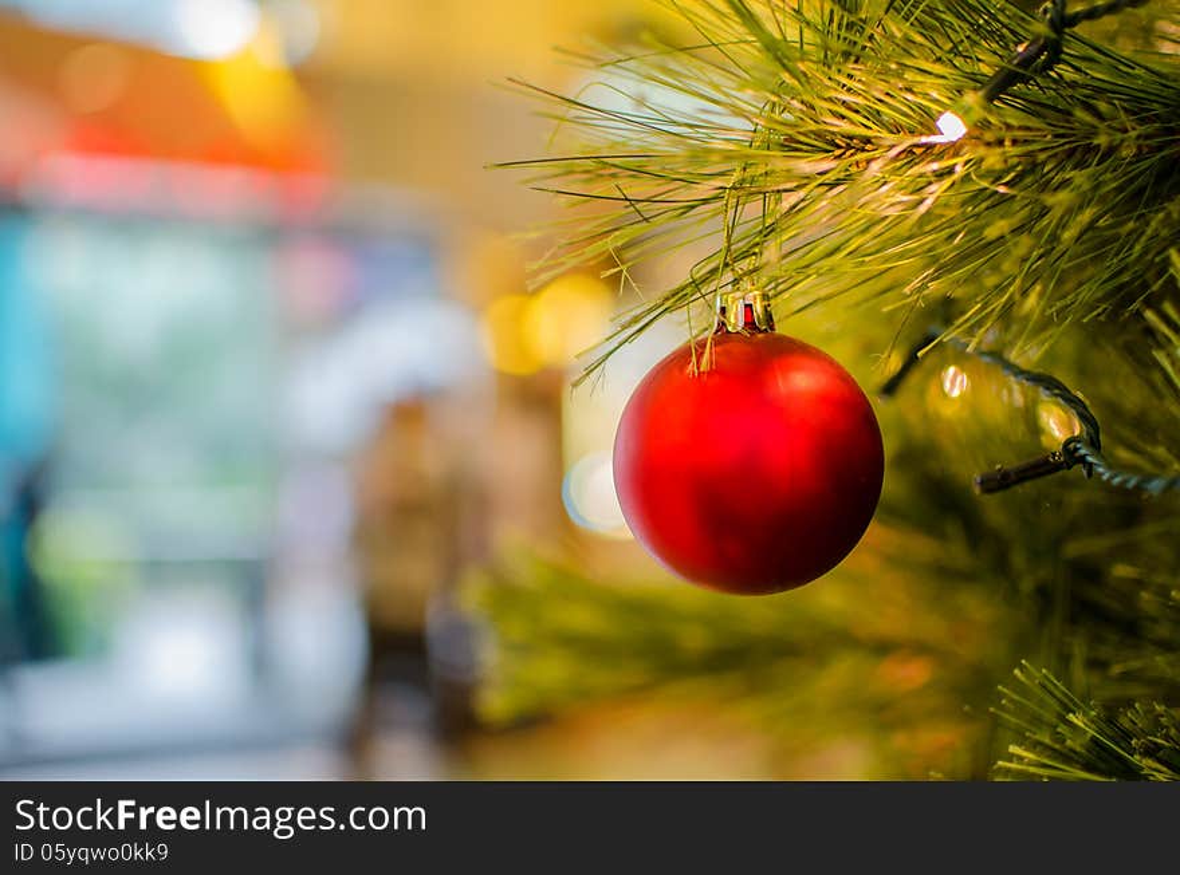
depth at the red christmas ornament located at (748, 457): 394 millimeters
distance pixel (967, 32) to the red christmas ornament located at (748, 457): 110 millimeters
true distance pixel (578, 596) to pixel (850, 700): 78 millimeters
